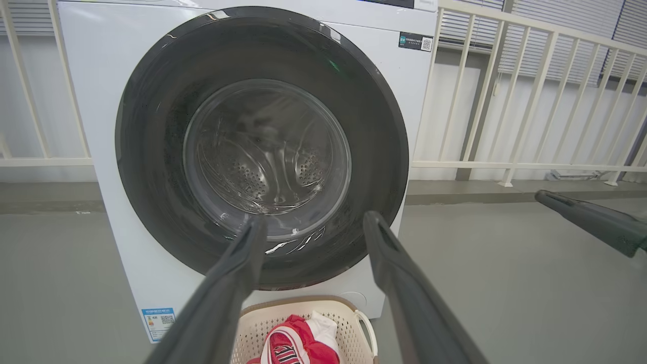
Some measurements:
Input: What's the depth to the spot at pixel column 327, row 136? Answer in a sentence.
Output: Relative to the camera, the spot at pixel column 327, row 136 sits at a depth of 19.4 in.
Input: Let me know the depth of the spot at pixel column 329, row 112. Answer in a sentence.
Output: From the viewpoint of this photo, the spot at pixel column 329, row 112 is 18.2 in away.
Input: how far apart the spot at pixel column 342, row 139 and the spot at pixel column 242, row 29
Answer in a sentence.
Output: As the crow flies, the spot at pixel column 342, row 139 to the spot at pixel column 242, row 29 is 9.7 in.
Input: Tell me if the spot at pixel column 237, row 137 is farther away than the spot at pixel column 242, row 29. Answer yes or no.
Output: Yes
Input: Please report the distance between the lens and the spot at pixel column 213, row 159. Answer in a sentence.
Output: Looking through the camera, the spot at pixel column 213, row 159 is about 18.6 in away.
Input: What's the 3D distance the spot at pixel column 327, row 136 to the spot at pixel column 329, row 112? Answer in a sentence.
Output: In the real scene, the spot at pixel column 327, row 136 and the spot at pixel column 329, row 112 are separated by 2.0 in, point to point.
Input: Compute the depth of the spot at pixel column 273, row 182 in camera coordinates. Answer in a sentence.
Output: In camera coordinates, the spot at pixel column 273, row 182 has a depth of 20.8 in.
